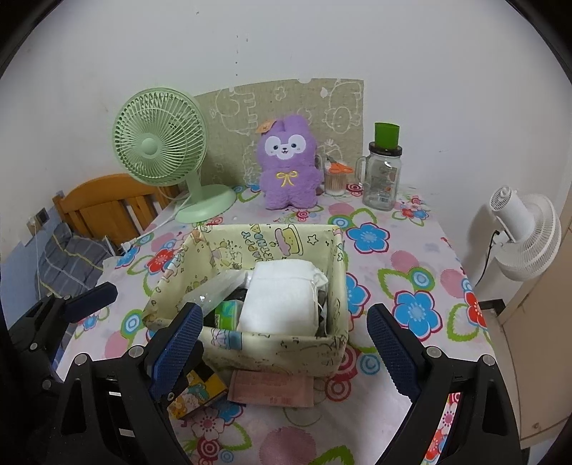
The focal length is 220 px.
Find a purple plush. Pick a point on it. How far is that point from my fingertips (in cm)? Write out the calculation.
Where the fingertips would meet: pixel (286, 305), depth: about 12.9 cm
Purple plush: pixel (290, 178), depth: about 45.0 cm
Forward = object depth - fingertip depth = 45.0 - 12.9 = 32.1 cm
Right of the fingertips: about 1.2 cm
Down from the fingertips: about -17.7 cm
Total distance = sqrt(forward^2 + right^2 + down^2) = sqrt(32.1^2 + 1.2^2 + (-17.7)^2) = 36.7 cm
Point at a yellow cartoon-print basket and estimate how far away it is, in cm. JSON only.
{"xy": [213, 249], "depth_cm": 30.6}
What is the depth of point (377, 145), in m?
0.383
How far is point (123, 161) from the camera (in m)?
0.357
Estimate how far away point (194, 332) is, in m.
0.098
